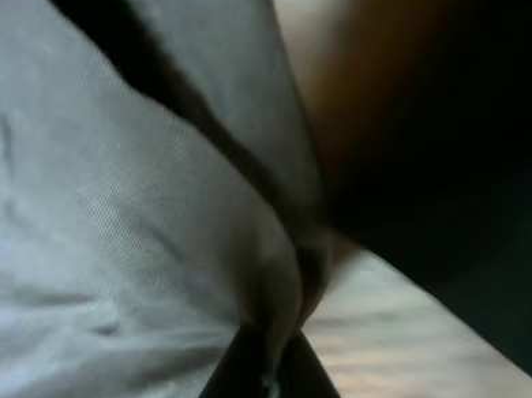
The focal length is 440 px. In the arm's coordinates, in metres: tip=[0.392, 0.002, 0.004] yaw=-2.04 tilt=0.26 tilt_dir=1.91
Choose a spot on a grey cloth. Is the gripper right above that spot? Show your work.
Grey cloth: pixel (64, 246)
Going straight down, the gripper lands at: (272, 328)
Gap right in the image ≈ -0.047 m
Gap up in the image ≈ 0.016 m
Image right, in the arm's axes = (cos(yaw), sin(yaw)) = (cos(-2.04), sin(-2.04)) = (-0.452, -0.892)
Image up, in the arm's axes = (-sin(yaw), cos(yaw)) = (0.892, -0.452)
Move = gap right * image right + gap up * image up = -0.047 * (-0.452, -0.892) + 0.016 * (0.892, -0.452) = (0.036, 0.035) m
New position = tip + move = (0.392, 0.002) + (0.036, 0.035) = (0.428, 0.037) m
Distance to move = sqrt(0.036^2 + 0.035^2) = 0.050 m
Lined up (within 0.02 m)? 0.050 >= 0.02, so no
